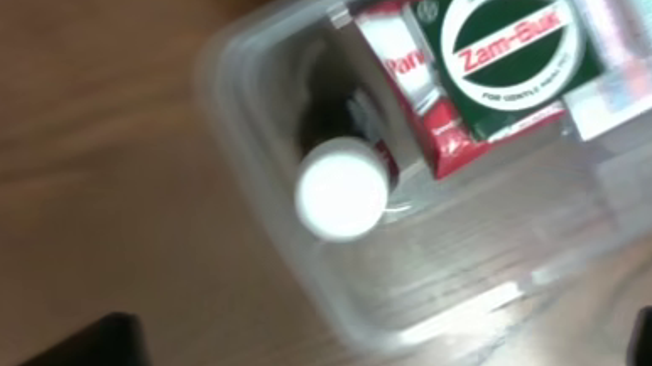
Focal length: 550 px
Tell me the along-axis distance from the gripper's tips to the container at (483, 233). 18.3 centimetres
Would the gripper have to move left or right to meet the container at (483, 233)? right
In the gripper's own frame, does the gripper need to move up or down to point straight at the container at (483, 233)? down
